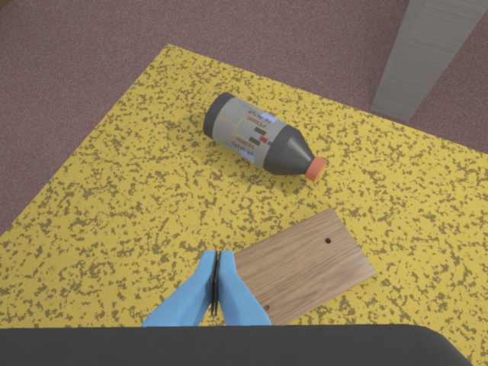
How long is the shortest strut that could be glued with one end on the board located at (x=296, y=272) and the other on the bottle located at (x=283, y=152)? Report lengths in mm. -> 35 mm
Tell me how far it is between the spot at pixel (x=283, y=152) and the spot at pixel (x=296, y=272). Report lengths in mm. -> 134 mm
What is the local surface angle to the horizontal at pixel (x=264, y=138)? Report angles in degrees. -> 29 deg
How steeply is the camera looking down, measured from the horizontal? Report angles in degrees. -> 61 deg
